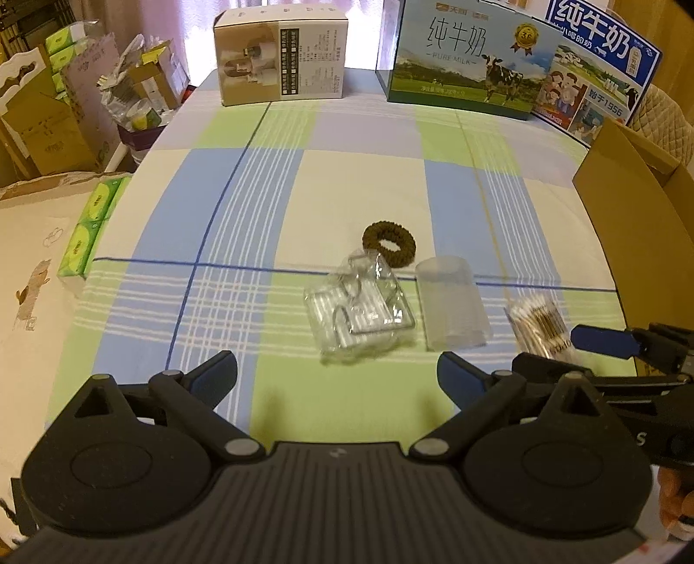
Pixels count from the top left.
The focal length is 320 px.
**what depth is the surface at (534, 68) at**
Maybe 373 mm.

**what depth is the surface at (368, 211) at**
Maybe 317 mm.

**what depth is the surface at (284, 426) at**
Maybe 205 mm.

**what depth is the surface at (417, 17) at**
Maybe 320 mm.

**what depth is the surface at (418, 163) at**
Maybe 364 mm.

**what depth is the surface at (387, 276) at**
Maybe 257 mm.

